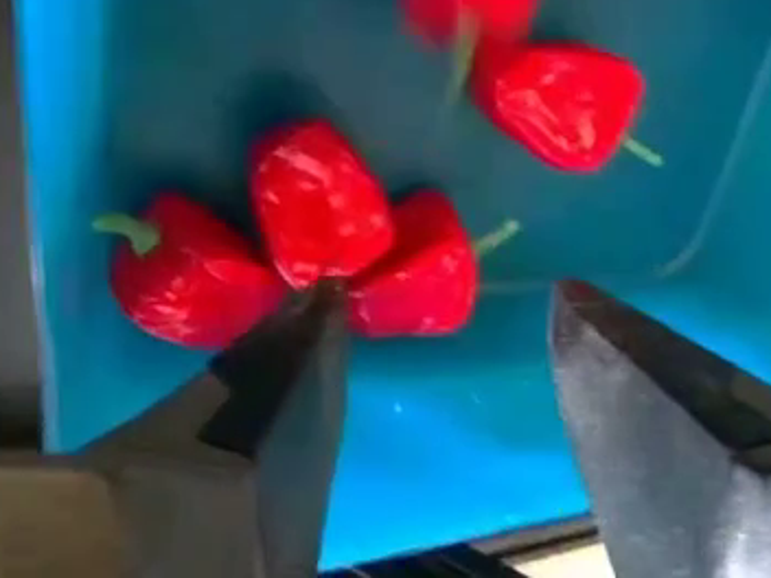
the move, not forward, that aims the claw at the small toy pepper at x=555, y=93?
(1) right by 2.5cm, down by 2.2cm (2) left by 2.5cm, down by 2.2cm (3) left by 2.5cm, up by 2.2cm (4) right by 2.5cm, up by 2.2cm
(4) right by 2.5cm, up by 2.2cm
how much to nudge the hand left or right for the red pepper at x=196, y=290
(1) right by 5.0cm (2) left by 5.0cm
(2) left by 5.0cm
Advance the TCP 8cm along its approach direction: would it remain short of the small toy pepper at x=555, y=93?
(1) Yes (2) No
(2) No
